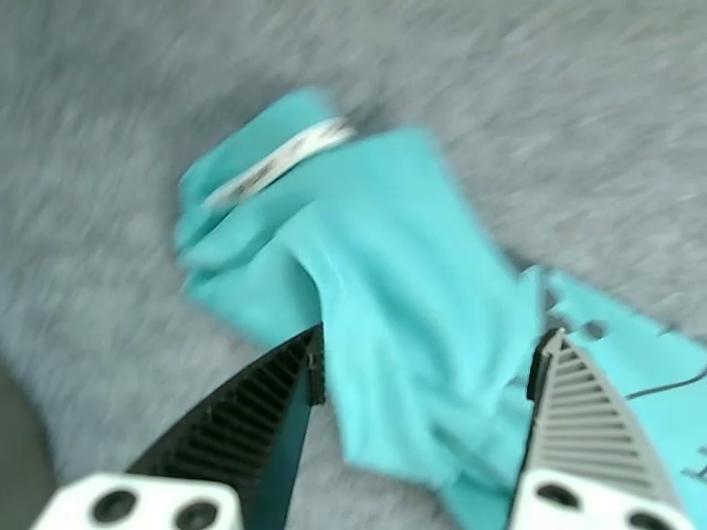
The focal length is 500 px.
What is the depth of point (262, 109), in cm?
21.4
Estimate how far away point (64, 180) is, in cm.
22.0
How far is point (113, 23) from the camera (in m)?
0.21
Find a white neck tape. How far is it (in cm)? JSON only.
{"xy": [283, 159], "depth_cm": 21.5}
